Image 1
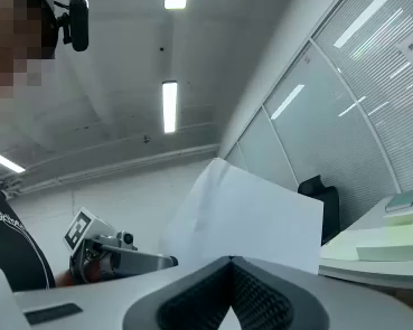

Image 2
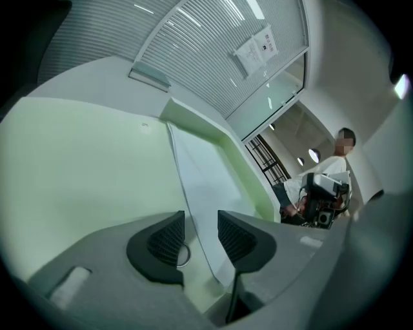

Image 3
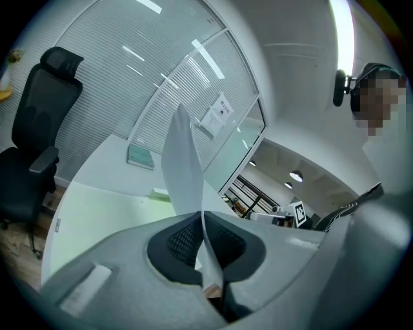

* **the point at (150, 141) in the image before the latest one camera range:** 0.15 m
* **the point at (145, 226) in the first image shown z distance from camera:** 3.86 m
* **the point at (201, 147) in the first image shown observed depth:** 4.19 m
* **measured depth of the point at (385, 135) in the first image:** 0.84 m
